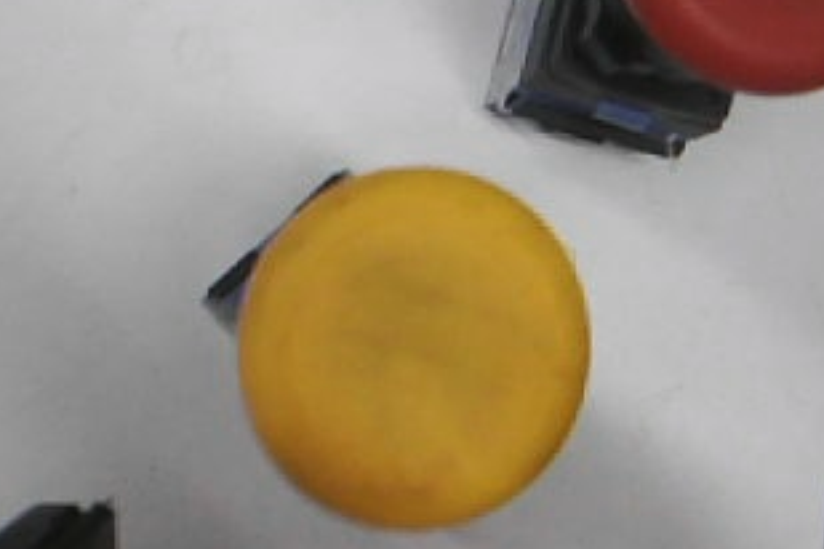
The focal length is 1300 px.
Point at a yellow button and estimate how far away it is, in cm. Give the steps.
Pixel: (412, 321)
Edge pixels: (413, 169), (413, 526)
Apparent size = 526 - 169 = 357 px
True size ≈ 3.8 cm
Depth = focal length * true size / apparent size = 1300 * 3.8 / 357 = 13.8 cm
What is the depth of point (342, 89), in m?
0.21
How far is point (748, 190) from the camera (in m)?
0.23
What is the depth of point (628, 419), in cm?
22.3
